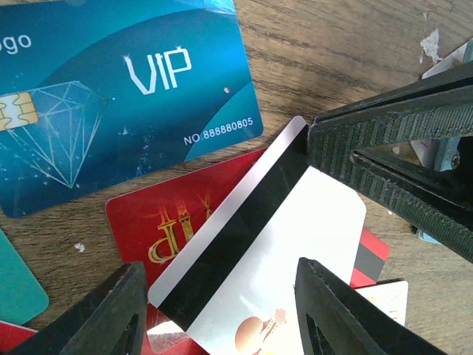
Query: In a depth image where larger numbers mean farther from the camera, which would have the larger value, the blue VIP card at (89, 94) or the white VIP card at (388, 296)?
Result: the white VIP card
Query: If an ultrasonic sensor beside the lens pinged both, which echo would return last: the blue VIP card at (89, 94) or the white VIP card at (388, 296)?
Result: the white VIP card
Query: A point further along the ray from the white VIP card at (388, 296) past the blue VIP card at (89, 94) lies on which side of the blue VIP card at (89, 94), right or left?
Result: left
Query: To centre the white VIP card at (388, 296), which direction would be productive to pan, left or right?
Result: right
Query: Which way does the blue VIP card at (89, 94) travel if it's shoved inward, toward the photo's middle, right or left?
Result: right
